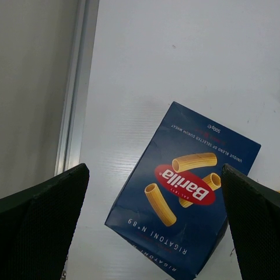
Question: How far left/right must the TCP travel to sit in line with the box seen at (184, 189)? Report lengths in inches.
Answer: 1.4 inches to the right

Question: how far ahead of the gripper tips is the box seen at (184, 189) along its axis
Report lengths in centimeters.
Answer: 6.1 centimeters

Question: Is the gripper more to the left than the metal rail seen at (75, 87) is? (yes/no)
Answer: no

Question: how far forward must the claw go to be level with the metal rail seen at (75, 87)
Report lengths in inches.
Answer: 10.4 inches

